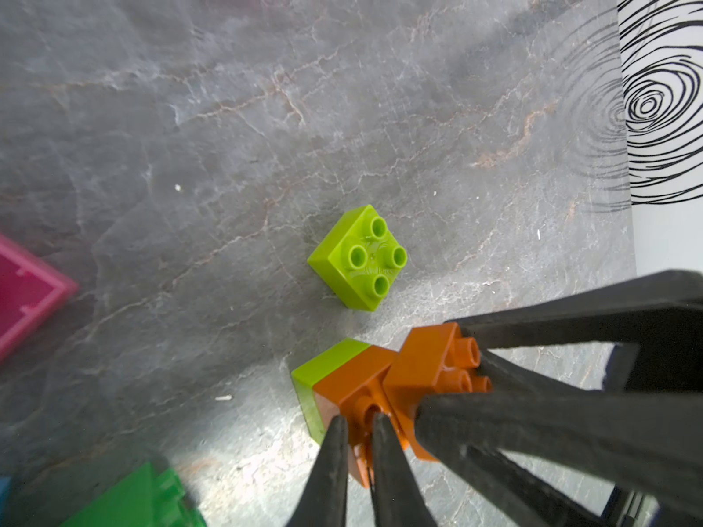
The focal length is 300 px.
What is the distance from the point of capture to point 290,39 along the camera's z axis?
0.423 feet

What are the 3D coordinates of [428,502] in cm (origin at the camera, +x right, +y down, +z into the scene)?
(4.5, 13.1, 17.1)

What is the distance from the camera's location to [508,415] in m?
0.07

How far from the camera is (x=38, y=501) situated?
82 mm

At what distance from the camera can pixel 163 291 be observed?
0.327ft

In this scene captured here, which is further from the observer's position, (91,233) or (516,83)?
(516,83)

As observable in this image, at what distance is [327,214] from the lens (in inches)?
5.39

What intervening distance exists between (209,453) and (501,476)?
3.78 inches

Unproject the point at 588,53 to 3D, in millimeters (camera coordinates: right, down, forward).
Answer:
(292, -242, 358)

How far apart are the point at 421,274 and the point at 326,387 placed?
0.299 ft

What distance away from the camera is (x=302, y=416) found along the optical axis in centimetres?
12.7

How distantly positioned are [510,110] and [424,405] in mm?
246

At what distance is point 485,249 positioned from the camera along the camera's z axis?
21.3 centimetres

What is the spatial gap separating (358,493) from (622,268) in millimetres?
487

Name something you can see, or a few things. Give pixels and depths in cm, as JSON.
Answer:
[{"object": "lime base brick", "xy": [326, 363], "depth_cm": 12.2}, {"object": "stacked orange brick", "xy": [350, 387], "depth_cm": 9.9}]

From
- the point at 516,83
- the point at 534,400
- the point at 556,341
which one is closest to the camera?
the point at 534,400

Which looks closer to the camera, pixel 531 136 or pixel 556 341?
pixel 556 341

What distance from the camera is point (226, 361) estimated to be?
0.362 ft
